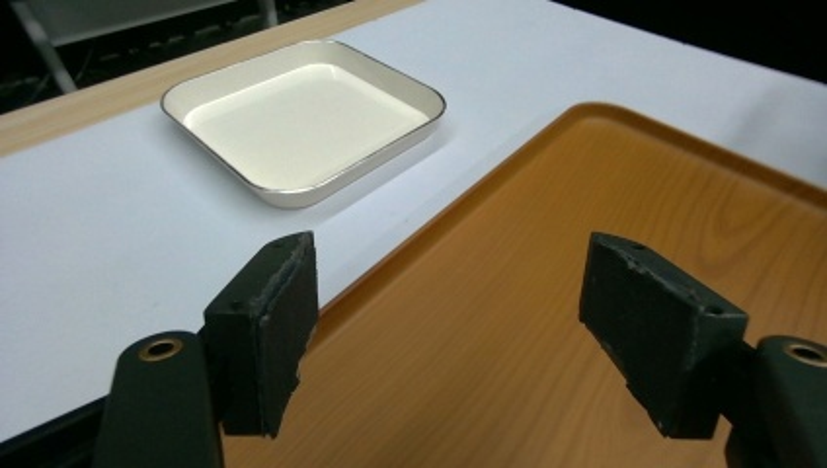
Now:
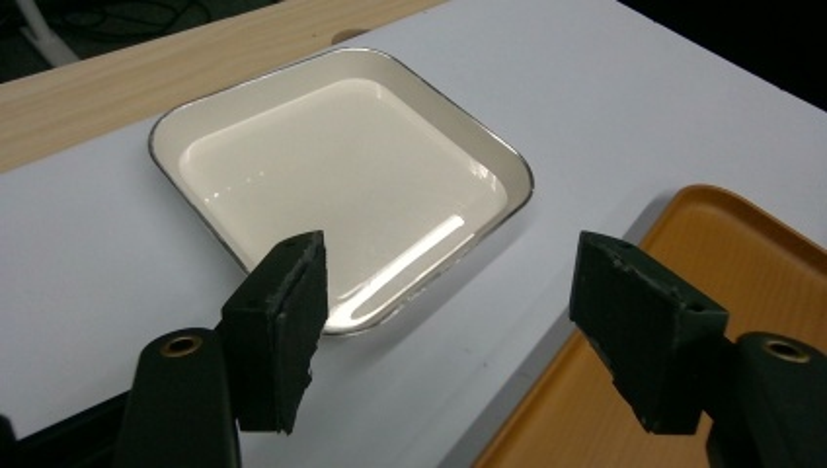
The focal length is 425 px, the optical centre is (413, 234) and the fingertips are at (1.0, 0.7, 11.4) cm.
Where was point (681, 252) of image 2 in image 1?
[574, 154]
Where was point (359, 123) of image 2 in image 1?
[318, 90]
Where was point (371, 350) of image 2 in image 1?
[319, 212]
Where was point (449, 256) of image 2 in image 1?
[379, 149]
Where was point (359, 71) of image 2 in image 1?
[318, 57]
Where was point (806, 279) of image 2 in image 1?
[704, 171]
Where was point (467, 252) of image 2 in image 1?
[391, 145]
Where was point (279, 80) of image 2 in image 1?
[258, 64]
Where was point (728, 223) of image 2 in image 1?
[618, 129]
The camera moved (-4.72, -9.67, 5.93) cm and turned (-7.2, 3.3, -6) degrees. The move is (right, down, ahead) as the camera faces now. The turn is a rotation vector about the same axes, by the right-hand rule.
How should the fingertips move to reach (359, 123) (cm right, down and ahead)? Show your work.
Match in image 1: (318, 90)
Lens distortion: small
Corrected for the turn = (318, 90) rotated by (7.2, -3.3, 6) degrees = (306, 14)
Shift in y = 14 - 123 = -109 px
Pixels from centre = 14 - 234 = -220 px
Depth = (focal length * move down - pixels from centre * move ahead) / shift = (425 * (-9.67) - (-220) * 5.93) / (-109) = (-4109.75 - (-1304.6)) / (-109) = -2805.15 / (-109) = 25.7 cm
Right of the camera = (x - centre x) * depth / focal length = (359 - 413) * 25.7 / 425 = -3.3 cm
Down from the camera = (y - centre y) * depth / focal length = (123 - 234) * 25.7 / 425 = -6.7 cm
From the fingertips = (right, down, depth) - fingertips = (-3.3, -6.7, 25.7) - (1.0, 0.7, 11.4) = (-4.3, -7.4, 14.3) cm
Between the fingers? no
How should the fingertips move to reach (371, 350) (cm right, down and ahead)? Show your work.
Match in image 1: (319, 212)
Lens distortion: small
Corrected for the turn = (319, 212) rotated by (7.2, -3.3, 6) degrees = (297, 146)
Shift in y = 146 - 350 = -204 px
Pixels from centre = 146 - 234 = -88 px
Depth = (focal length * move down - pixels from centre * move ahead) / shift = (425 * (-9.67) - (-88) * 5.93) / (-204) = (-4109.75 - (-521.84)) / (-204) = -3587.91 / (-204) = 17.6 cm
Right of the camera = (x - centre x) * depth / focal length = (371 - 413) * 17.6 / 425 = -1.7 cm
Down from the camera = (y - centre y) * depth / focal length = (350 - 234) * 17.6 / 425 = 4.8 cm
From the fingertips = (right, down, depth) - fingertips = (-1.7, 4.8, 17.6) - (1.0, 0.7, 11.4) = (-2.7, 4.1, 6.2) cm
Between the fingers? no
